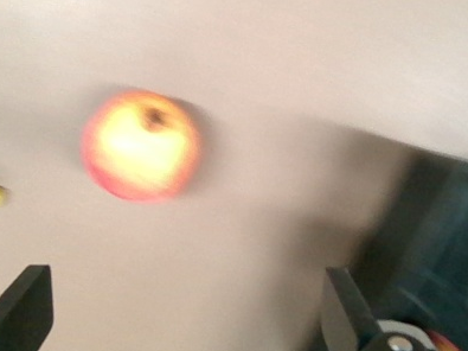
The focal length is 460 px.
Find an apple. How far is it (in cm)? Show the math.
Pixel: (139, 151)
Edge pixels: (108, 191), (174, 103)
Apparent size = sqrt((174 - 108)**2 + (191 - 103)**2) = 110 px
True size ~ 7.5 cm
Depth = focal length * true size / apparent size = 460 * 7.5 / 110 = 31.4 cm
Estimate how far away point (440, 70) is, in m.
0.35
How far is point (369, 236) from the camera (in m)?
0.37
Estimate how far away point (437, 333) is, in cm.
36.7
